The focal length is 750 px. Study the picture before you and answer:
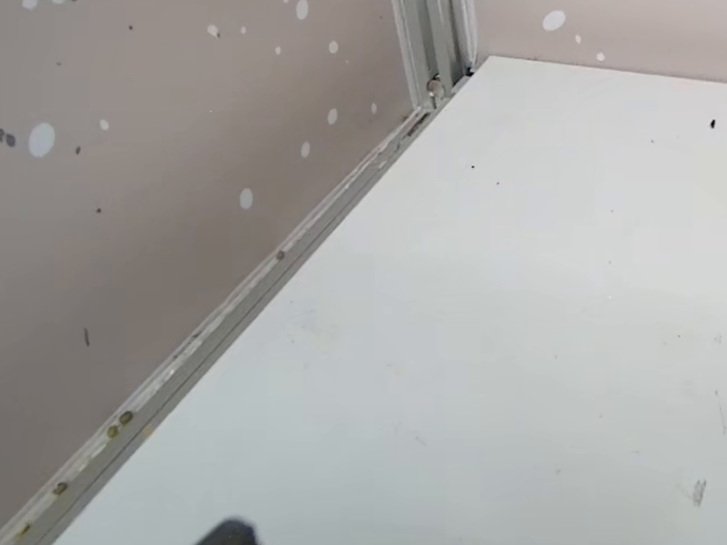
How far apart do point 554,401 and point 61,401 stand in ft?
0.711

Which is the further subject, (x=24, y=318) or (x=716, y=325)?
(x=24, y=318)

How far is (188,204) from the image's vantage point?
1.385ft

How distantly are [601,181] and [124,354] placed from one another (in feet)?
0.776

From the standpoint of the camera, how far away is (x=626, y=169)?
0.383 metres

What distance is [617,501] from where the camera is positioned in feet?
0.838

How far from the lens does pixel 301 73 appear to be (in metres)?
0.466

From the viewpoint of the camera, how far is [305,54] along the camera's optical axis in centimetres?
46.5

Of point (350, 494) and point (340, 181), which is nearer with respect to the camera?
point (350, 494)

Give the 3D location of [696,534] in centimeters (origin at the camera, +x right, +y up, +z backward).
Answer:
(10.6, -8.0, -23.8)

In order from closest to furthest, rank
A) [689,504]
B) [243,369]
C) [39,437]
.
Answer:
[689,504], [243,369], [39,437]

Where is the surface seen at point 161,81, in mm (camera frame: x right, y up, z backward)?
(-89, 86, -392)

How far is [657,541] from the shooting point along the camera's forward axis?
24.1cm

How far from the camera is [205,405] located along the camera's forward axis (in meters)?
0.339

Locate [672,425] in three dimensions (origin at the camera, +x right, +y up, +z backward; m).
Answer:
(0.111, -0.054, -0.268)

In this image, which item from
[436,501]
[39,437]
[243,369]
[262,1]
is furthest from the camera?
[262,1]

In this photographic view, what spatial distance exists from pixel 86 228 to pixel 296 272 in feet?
0.284

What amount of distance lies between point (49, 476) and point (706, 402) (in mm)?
281

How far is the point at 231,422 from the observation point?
329 millimetres

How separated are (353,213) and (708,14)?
255 mm

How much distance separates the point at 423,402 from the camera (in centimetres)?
30.9

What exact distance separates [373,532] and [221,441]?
0.075 m
